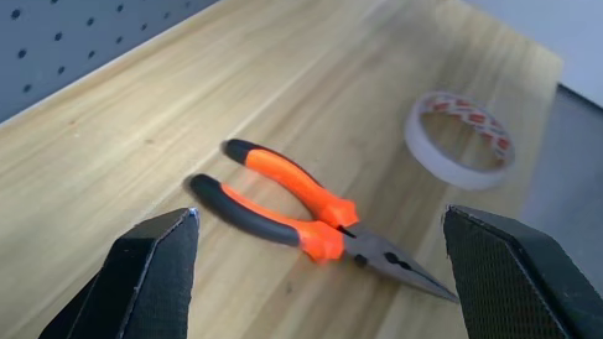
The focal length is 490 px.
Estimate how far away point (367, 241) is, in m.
0.28
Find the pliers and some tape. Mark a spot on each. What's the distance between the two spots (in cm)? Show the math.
Pliers: at (336, 234), depth ≈ 27.7 cm
Tape: at (448, 104), depth ≈ 40.8 cm
Difference in the image plane ≈ 14.6 cm
Depth difference = 40.8 - 27.7 = 13.1 cm
Distance = √(difference in the image plane² + depth difference²) = √(14.6² + 13.1²) = 19.6 cm
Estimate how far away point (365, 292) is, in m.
0.28
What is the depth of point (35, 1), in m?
0.27
